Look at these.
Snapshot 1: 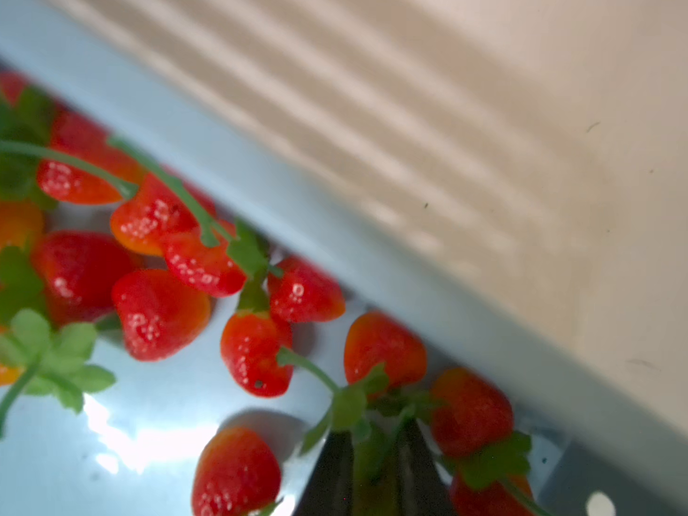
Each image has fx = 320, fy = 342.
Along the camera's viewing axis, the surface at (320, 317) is ninety-five millimetres out.
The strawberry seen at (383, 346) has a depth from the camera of ninety-five millimetres.
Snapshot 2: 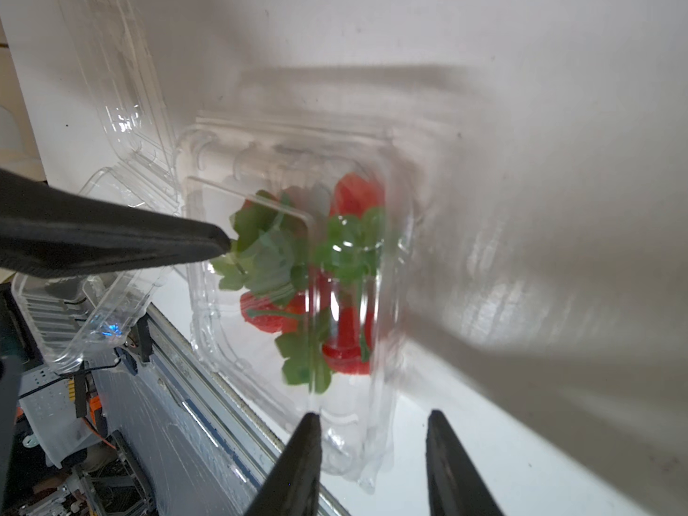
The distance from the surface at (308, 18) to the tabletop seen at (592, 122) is eighty-four millimetres.
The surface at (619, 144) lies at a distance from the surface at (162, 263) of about one hundred forty-five millimetres.
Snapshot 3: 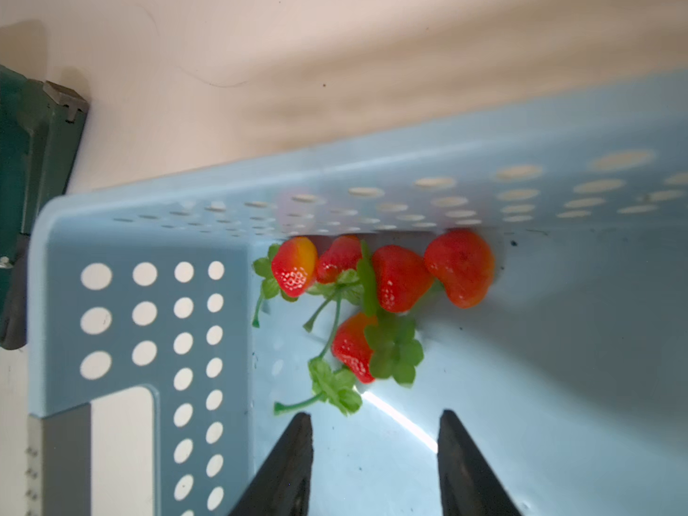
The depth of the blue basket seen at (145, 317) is one hundred thirty-six millimetres.
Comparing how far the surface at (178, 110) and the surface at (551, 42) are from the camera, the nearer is the surface at (551, 42).
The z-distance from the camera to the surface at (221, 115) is one hundred eighty-eight millimetres.
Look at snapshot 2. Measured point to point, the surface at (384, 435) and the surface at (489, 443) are forty-seven millimetres apart.
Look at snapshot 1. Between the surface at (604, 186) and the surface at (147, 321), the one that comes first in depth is the surface at (147, 321).
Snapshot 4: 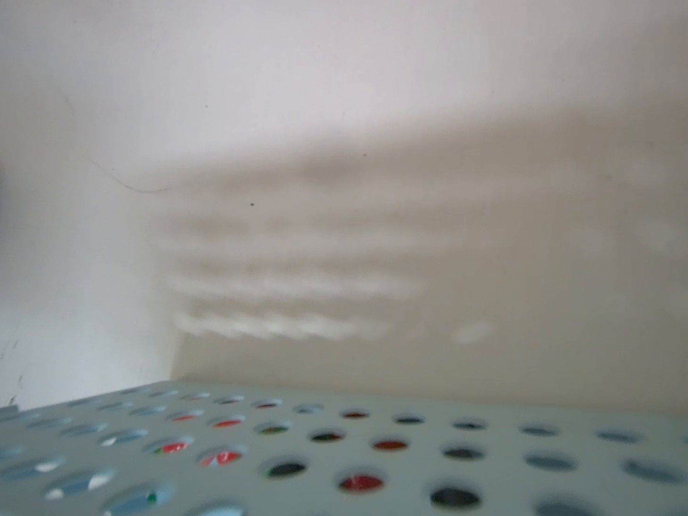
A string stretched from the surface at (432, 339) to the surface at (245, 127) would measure one hundred sixteen millimetres.
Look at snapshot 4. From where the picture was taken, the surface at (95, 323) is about one hundred seventy-one millimetres away.
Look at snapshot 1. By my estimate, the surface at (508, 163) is one hundred fifteen millimetres from the camera.
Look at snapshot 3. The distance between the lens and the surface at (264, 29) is one hundred seventy-four millimetres.
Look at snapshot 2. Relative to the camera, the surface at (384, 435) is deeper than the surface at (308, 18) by thirty-nine millimetres.
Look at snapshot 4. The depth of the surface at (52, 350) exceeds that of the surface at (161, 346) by thirty-one millimetres.
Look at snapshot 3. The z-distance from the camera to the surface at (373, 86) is one hundred forty-four millimetres.
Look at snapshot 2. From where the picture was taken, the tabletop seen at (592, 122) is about sixty-three millimetres away.
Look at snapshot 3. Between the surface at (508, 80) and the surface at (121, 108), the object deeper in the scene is the surface at (121, 108).
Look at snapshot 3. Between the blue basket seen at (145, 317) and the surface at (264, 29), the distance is one hundred fifty millimetres.
